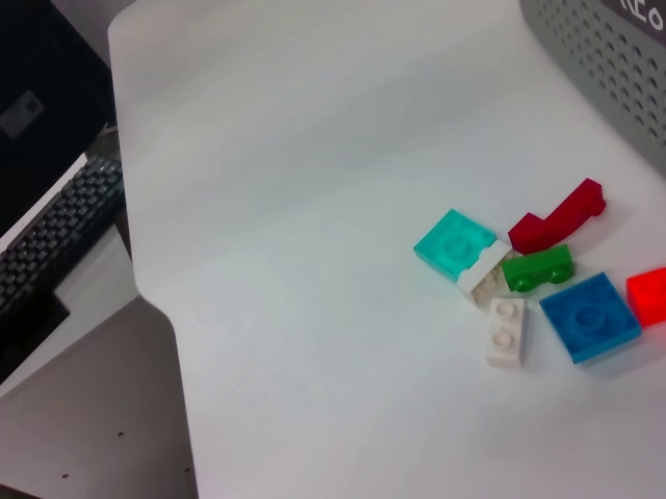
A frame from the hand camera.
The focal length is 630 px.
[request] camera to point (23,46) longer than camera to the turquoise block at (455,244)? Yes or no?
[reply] yes
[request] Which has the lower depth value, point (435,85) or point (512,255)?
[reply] point (512,255)
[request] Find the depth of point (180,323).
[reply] 40.4 cm
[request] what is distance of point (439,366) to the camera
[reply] 31.3 cm
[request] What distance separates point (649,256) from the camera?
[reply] 30.1 cm
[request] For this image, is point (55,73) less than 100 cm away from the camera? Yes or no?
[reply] yes
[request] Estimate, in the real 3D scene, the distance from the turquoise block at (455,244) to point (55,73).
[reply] 57.8 cm
